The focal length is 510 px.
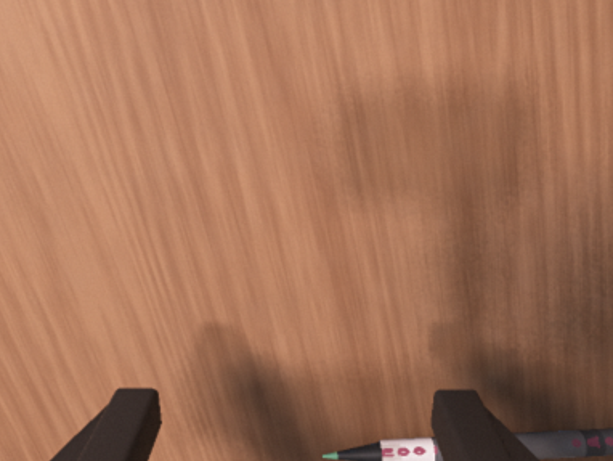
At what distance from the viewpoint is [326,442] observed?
17.6 centimetres

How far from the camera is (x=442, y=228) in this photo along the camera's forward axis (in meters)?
0.151

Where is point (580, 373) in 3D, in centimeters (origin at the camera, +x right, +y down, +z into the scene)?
(9.1, 4.7, 16.9)

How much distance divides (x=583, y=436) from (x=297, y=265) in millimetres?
113

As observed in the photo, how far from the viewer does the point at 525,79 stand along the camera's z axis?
0.453 ft

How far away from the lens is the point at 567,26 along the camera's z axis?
0.440ft

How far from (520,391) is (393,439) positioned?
0.149 ft

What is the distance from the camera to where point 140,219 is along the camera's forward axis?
0.147 meters

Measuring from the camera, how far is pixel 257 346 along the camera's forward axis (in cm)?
16.2

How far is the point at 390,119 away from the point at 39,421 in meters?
0.150

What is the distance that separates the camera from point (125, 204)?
0.478 ft

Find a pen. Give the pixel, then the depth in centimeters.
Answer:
(546,445), 16.9 centimeters

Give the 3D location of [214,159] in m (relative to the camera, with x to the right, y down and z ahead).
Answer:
(-0.026, -0.020, 0.142)

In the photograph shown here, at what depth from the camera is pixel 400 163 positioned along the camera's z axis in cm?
14.4
